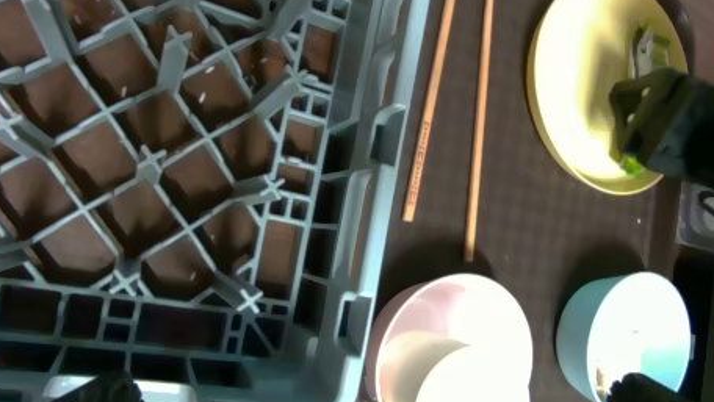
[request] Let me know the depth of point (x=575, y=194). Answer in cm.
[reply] ~42.7 cm.
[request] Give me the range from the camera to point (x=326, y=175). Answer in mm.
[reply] ~320 mm.
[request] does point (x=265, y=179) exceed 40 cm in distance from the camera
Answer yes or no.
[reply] No.
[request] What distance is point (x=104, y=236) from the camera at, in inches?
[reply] ~10.9 in.
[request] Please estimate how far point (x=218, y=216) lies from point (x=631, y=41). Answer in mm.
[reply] ~384 mm.
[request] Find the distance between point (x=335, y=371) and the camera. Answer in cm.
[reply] ~25.0 cm.
